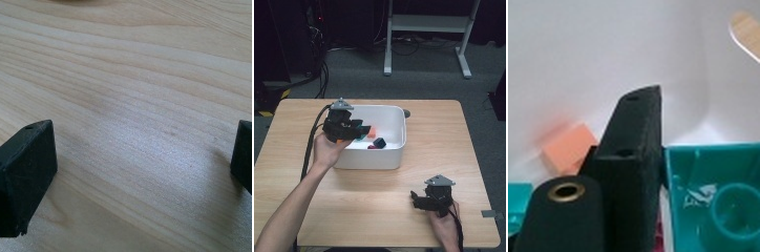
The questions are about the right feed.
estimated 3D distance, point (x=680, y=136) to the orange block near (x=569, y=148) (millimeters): 87
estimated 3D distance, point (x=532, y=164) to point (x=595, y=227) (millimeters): 244
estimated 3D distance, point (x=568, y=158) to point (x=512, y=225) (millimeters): 50
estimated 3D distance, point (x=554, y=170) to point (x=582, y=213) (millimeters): 225
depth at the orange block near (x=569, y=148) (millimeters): 282
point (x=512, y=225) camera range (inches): 10.4
